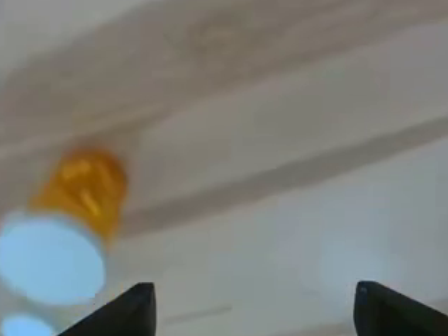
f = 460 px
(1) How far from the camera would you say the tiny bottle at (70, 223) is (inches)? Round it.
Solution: ~7 inches
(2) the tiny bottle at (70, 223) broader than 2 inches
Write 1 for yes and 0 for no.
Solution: 0
